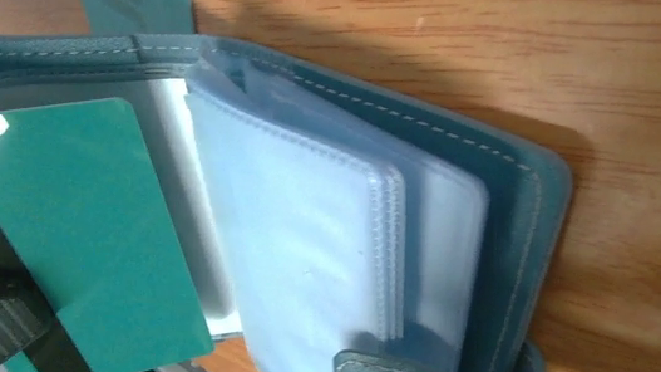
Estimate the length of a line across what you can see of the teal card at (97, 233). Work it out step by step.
Real size ~ 3.6 cm
Edges: (21, 260), (166, 210)
Size in the image = sqrt((166 - 21)**2 + (260 - 210)**2) = 153 px
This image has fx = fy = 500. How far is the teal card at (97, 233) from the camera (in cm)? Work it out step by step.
Depth = focal length * real size / size in the image = 500 * 3.6 / 153 = 11.8 cm
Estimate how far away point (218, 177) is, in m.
0.11
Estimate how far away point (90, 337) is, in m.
0.14
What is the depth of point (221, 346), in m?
0.23
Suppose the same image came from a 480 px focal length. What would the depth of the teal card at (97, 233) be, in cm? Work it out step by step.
Depth = focal length * real size / size in the image = 480 * 3.6 / 153 = 11.3 cm
